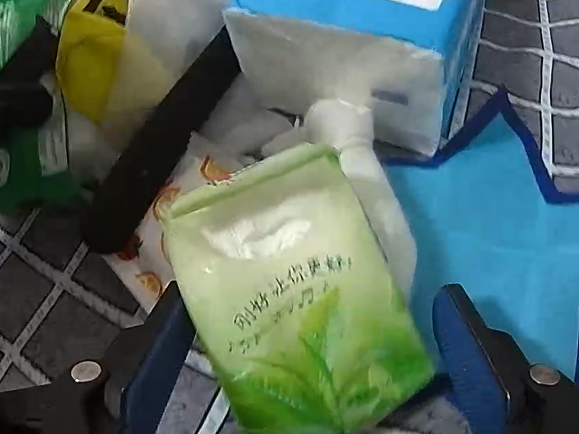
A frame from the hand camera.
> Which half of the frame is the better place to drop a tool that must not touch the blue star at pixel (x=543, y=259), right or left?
Left.
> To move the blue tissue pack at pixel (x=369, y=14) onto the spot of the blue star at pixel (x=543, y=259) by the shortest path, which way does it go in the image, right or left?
Right.
